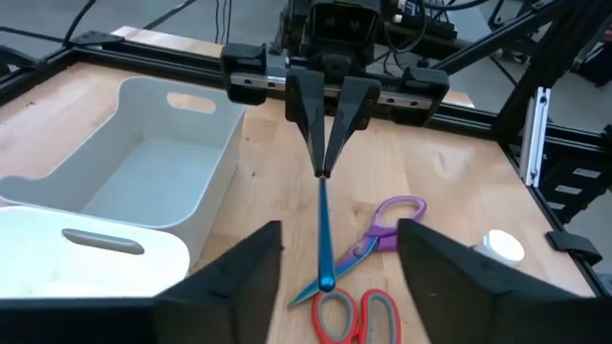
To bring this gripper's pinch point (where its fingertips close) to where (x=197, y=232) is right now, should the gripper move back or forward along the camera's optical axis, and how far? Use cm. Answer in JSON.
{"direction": "forward", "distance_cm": 13.7}

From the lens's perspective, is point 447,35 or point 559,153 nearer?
point 559,153

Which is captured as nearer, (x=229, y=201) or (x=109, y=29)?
(x=229, y=201)

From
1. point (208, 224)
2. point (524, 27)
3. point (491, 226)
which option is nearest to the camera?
point (208, 224)

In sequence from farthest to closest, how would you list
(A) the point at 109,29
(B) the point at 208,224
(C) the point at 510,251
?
1. (A) the point at 109,29
2. (B) the point at 208,224
3. (C) the point at 510,251

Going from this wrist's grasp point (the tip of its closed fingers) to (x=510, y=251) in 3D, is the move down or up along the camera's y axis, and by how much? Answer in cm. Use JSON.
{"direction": "down", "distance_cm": 3.5}

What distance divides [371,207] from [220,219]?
171 mm

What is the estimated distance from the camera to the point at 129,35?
57.6cm

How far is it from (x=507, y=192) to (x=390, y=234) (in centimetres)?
22.0

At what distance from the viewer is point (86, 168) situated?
0.29m

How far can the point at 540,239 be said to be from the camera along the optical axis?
1.217 feet

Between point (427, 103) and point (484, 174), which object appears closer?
point (427, 103)

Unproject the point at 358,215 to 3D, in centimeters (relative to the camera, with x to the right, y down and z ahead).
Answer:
(5.6, 4.6, 35.2)

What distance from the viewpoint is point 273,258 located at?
89 millimetres

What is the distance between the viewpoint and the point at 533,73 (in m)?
0.46

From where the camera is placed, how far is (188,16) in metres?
2.98

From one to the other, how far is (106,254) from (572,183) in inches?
28.06

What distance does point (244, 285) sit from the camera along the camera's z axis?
0.07 metres

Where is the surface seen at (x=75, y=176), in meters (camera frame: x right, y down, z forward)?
(-0.211, 0.001, 0.277)

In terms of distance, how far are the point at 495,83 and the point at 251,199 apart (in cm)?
303.9

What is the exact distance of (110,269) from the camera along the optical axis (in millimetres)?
231

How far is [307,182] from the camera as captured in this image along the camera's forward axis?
0.38 metres

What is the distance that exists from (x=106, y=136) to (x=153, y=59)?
0.827 ft

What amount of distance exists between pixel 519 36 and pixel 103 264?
0.55 metres

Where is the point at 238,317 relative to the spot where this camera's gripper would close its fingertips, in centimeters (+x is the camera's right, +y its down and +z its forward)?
(-2.4, 1.0, -4.8)

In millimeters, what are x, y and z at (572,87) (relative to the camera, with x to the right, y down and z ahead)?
(2734, -910, 3176)

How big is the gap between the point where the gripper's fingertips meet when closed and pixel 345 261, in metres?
0.20
